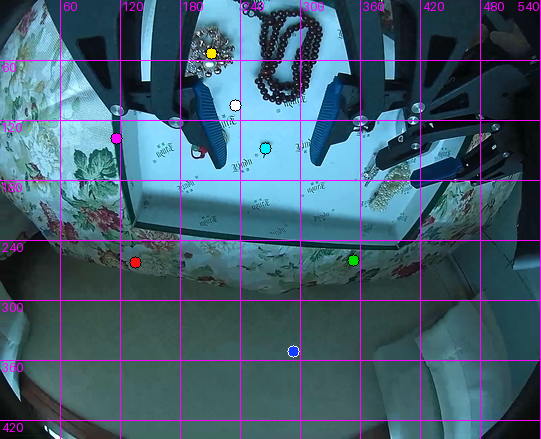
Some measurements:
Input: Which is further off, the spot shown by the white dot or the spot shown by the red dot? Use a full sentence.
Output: Given the spot shown by the white dot and the spot shown by the red dot, the farther one from the lens is the spot shown by the red dot.
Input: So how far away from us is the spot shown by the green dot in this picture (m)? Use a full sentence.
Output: Along the camera's viewing axis, the spot shown by the green dot is 0.333 m out.
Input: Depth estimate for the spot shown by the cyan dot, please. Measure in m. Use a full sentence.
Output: The distance from the camera to the spot shown by the cyan dot is 0.169 m.
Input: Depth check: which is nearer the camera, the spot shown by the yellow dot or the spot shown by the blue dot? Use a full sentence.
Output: In this photo, of the spot shown by the yellow dot and the spot shown by the blue dot, the one closer to the camera is the spot shown by the yellow dot.
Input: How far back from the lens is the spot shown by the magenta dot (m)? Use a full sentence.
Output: The spot shown by the magenta dot lies at roughly 0.117 m from the camera.
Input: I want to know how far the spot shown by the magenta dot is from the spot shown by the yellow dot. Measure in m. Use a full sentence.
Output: The 3D distance between the spot shown by the magenta dot and the spot shown by the yellow dot comes to 0.092 m.
